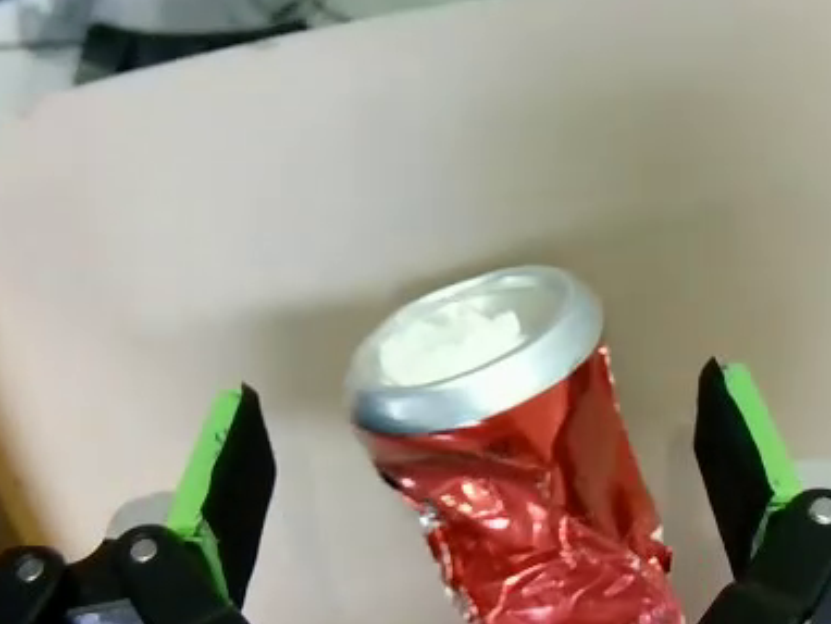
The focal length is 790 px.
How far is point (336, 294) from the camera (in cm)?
17.0
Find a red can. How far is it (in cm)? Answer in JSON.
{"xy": [481, 388], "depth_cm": 12.7}
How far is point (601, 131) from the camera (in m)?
0.16
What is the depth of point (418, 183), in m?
0.16
